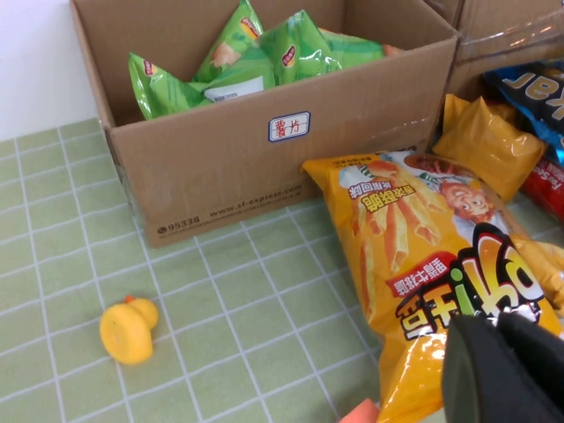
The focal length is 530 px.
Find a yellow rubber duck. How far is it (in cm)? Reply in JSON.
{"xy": [128, 322], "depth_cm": 41.5}
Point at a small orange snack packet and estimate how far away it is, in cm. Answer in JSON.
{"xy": [432, 255], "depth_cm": 39.6}
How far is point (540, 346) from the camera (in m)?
0.095
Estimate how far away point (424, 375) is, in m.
0.366
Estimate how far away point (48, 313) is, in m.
0.467
